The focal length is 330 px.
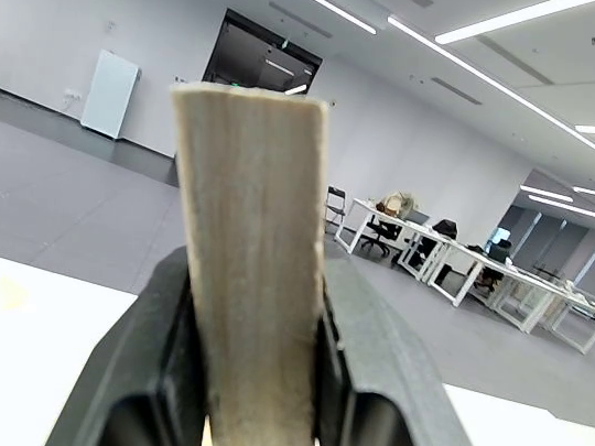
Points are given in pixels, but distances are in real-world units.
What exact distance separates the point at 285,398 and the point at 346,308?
23mm

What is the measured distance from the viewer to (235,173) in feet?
0.19

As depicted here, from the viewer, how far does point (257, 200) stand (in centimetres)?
5.9

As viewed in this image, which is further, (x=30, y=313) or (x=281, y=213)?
(x=30, y=313)

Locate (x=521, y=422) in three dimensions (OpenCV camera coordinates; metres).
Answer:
(0.410, 0.367, 0.632)

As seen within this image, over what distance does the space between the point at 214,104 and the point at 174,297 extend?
37 mm

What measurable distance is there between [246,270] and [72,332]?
38.7 centimetres

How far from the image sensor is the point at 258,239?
60 mm

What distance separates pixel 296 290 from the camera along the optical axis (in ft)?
0.20

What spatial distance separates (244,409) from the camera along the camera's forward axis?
0.223 feet

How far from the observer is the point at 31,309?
13.70 inches

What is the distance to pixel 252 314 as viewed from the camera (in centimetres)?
6.2

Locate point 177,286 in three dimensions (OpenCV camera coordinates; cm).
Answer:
(-2.4, 1.3, 6.5)

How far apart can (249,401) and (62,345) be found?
0.36 metres

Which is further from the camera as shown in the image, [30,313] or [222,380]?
[30,313]

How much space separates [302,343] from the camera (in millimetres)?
64

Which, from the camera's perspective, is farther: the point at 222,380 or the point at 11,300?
the point at 11,300

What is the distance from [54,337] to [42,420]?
102mm

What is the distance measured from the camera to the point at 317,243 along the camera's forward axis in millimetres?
62

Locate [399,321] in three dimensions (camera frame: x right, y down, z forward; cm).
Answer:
(1.9, 1.8, 6.3)
